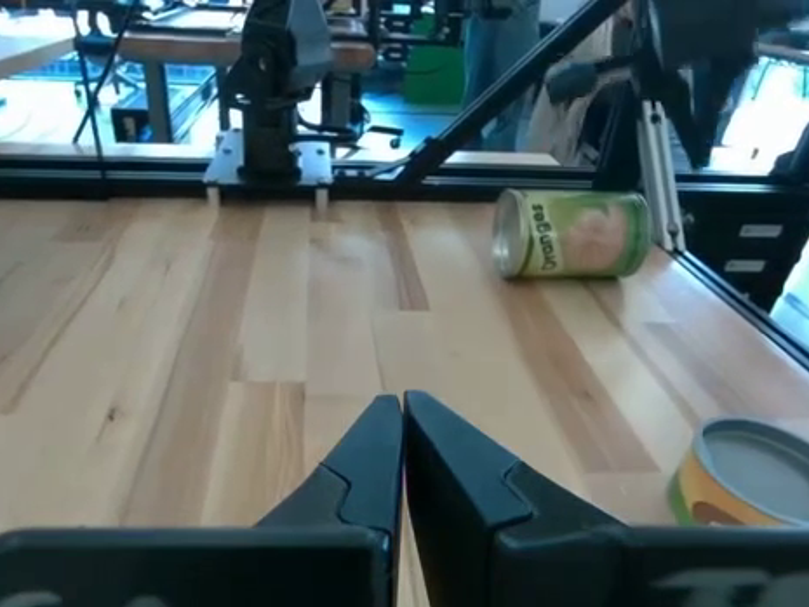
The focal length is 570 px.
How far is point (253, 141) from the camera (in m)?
0.553
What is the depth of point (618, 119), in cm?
54.5
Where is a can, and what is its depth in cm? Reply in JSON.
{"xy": [568, 233], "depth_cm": 41.0}
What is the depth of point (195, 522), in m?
0.242
